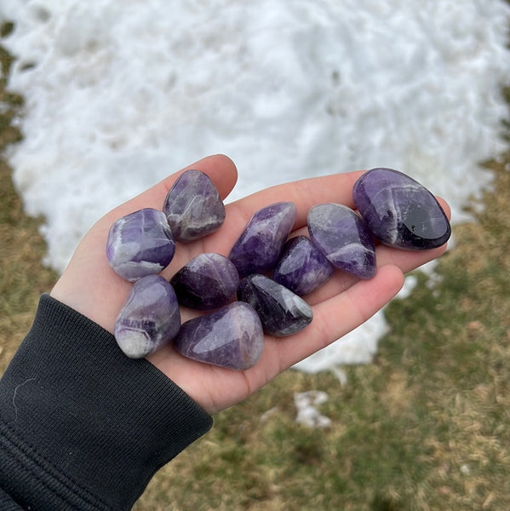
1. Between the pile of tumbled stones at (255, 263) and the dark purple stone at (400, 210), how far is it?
6.7 cm.
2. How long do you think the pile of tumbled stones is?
14.1 cm.
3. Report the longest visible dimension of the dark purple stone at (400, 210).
4.7 cm.
